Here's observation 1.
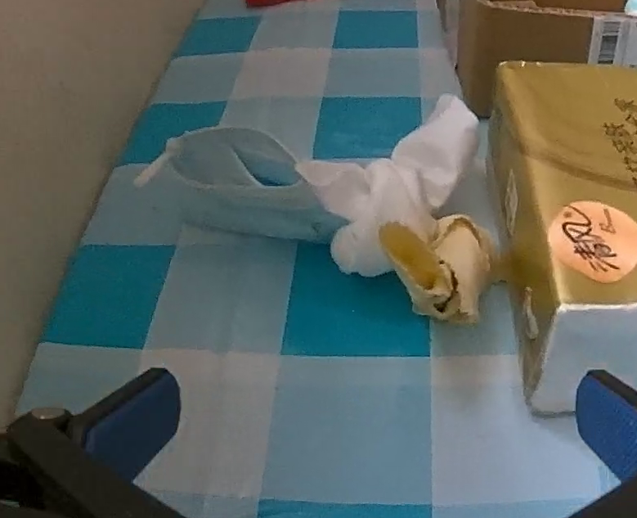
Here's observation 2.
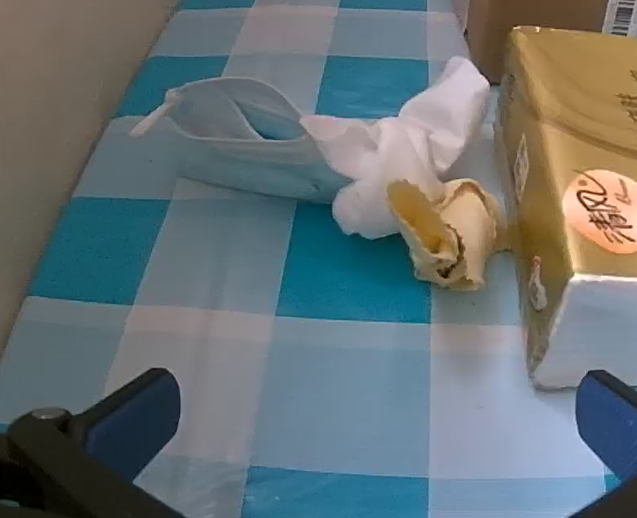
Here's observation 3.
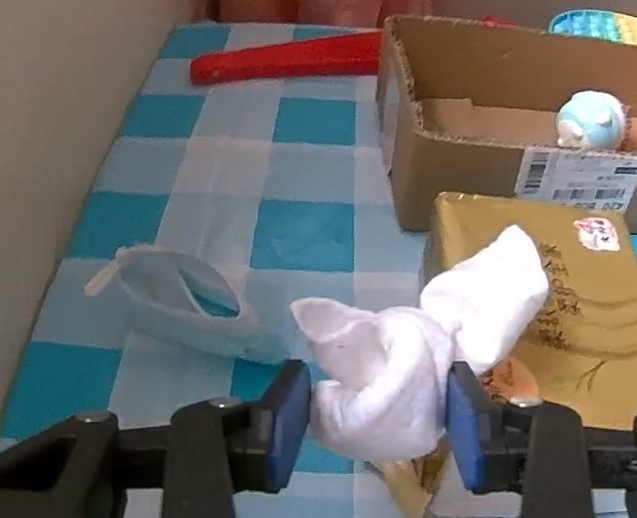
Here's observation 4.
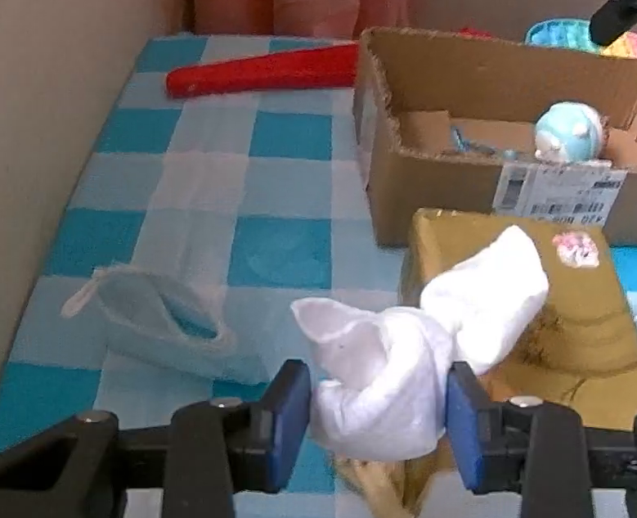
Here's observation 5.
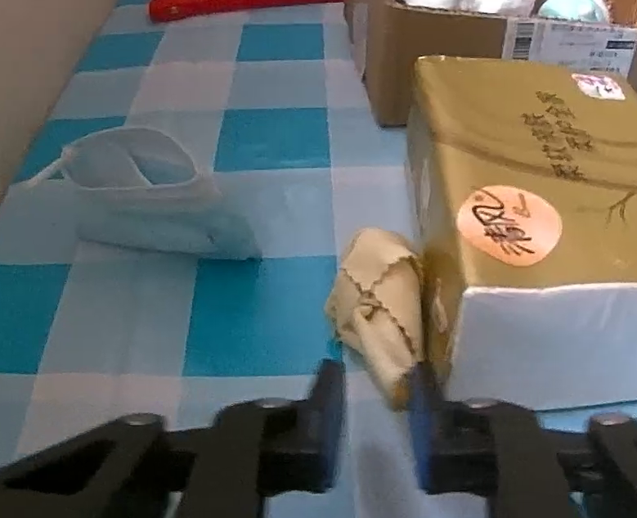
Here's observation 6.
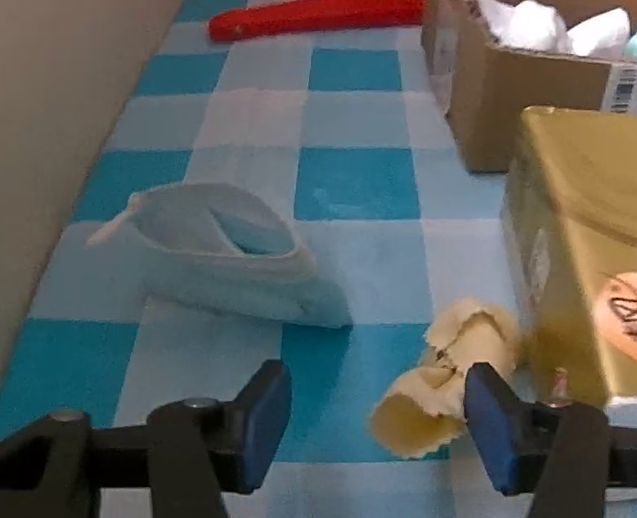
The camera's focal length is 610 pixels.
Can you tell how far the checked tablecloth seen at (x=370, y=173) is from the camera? 28.1 cm from the camera.
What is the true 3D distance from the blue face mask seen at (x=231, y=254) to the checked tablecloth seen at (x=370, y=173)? roughly 11.7 cm
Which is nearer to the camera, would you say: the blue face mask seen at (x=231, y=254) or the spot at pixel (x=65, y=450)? The spot at pixel (x=65, y=450), it seems.
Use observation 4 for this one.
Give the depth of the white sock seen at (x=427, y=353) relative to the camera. That's 14.0 cm.
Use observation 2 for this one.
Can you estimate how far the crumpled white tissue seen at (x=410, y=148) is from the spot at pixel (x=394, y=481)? About 10.6 cm.
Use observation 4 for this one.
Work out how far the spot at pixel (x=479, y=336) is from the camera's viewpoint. It's 16.5 cm away.
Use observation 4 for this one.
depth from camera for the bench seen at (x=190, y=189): It's about 36.5 cm away.
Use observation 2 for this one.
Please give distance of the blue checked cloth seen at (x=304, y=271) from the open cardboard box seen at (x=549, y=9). Best guess: 16.3 cm.
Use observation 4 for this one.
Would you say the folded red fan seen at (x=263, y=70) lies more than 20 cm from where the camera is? Yes
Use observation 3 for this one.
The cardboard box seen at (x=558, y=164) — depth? Depth: 29.2 cm.
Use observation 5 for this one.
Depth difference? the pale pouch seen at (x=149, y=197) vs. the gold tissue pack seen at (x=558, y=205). 3.7 cm more distance.
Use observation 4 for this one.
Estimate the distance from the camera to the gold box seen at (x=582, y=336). About 21.8 cm.
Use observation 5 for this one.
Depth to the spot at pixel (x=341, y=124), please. Approximately 30.2 cm.
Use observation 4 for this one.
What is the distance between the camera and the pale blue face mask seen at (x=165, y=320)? I'd say 24.8 cm.
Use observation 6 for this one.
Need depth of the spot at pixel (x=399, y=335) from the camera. I'd estimate 21.2 cm.
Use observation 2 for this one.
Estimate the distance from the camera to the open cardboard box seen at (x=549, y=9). 24.8 cm from the camera.
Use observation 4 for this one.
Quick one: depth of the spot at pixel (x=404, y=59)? That's 38.6 cm.
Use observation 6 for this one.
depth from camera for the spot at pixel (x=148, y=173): The spot at pixel (x=148, y=173) sits about 28.8 cm away.
